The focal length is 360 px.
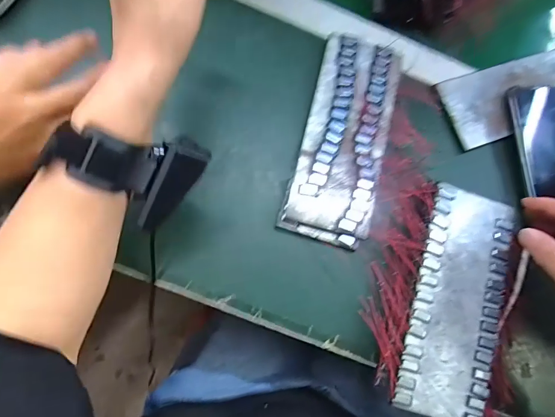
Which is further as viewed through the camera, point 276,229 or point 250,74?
point 250,74

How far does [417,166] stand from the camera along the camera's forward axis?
0.358 meters

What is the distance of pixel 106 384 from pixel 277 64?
931 millimetres

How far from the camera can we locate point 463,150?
39.0 centimetres

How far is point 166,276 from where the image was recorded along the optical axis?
12.74 inches

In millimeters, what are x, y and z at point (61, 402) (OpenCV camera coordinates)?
(-119, 107, 200)

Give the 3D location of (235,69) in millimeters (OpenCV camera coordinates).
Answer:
(-44, -145, 380)

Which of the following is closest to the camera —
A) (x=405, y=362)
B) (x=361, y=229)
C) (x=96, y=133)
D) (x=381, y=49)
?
(x=96, y=133)

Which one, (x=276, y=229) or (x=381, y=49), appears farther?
(x=381, y=49)

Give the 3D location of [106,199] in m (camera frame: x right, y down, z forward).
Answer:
(-0.112, -0.006, 0.238)

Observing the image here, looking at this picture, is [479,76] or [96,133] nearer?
[96,133]

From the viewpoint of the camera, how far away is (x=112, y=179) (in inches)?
9.23

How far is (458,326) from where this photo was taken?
1.048ft

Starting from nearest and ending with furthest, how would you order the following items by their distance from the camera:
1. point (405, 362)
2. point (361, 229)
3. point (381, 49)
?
point (405, 362), point (361, 229), point (381, 49)

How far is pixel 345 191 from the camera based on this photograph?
347mm

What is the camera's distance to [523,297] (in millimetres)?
381

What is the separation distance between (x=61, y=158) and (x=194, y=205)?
0.413 feet

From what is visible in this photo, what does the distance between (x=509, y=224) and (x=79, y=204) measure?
36.0cm

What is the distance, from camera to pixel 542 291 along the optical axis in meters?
0.359

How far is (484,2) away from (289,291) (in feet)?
1.108

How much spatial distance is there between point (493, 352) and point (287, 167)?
248mm

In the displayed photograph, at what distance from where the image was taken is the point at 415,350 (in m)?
0.308

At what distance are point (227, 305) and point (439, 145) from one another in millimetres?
267
